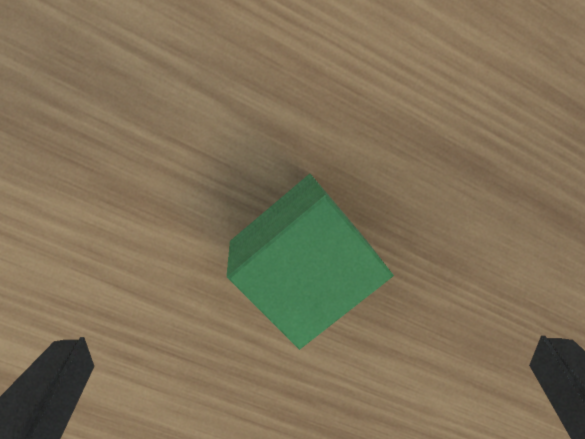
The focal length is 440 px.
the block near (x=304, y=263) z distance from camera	148mm
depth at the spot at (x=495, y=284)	201mm
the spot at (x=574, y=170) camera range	189mm
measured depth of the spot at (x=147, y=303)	187mm
